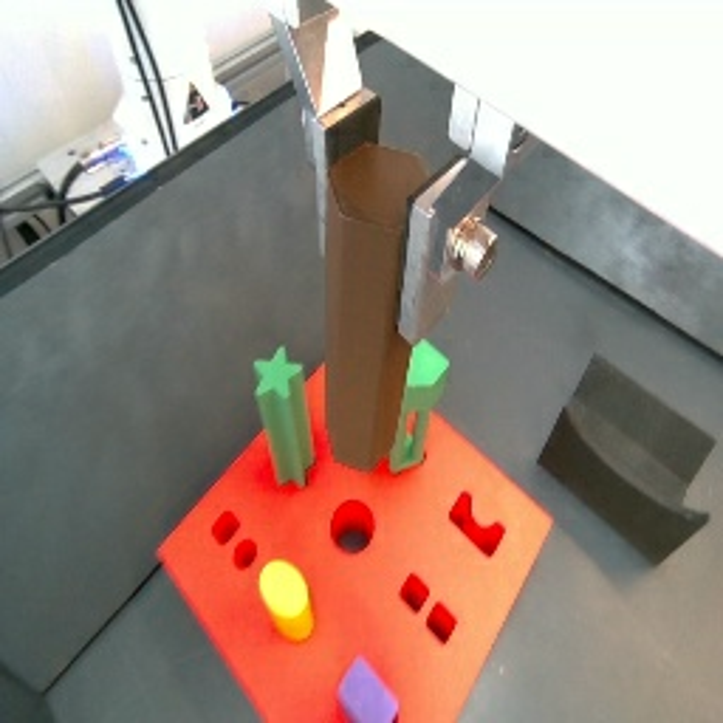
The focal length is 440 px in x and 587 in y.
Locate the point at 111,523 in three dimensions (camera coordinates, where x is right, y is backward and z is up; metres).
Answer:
(-0.203, -0.370, -0.101)

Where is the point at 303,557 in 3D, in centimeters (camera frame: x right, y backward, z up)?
(-3.9, -34.9, -11.5)

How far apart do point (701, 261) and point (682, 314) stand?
1.91 inches

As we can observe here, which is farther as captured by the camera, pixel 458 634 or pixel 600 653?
pixel 600 653

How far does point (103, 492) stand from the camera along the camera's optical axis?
0.366 metres

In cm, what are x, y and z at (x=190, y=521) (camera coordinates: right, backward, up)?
(-13.4, -36.5, -9.7)

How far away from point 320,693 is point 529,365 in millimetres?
340

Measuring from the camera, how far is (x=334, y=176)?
0.437 feet

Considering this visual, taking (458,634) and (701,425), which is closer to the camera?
(458,634)

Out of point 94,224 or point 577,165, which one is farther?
point 577,165

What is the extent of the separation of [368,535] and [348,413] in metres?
0.238

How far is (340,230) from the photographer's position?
130 millimetres

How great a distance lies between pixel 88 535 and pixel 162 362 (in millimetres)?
121

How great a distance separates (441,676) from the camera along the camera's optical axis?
0.308 m

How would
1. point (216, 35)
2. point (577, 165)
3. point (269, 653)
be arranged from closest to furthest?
point (269, 653) < point (577, 165) < point (216, 35)

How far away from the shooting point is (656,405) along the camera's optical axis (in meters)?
0.430

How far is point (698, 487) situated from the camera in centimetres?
42.6

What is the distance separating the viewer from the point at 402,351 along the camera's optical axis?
0.163m

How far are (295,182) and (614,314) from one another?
0.396 meters

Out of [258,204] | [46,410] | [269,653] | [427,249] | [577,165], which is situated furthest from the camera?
[577,165]

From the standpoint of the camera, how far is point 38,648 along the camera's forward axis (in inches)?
13.51

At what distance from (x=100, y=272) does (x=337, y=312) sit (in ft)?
0.980

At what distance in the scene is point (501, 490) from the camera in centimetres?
37.4
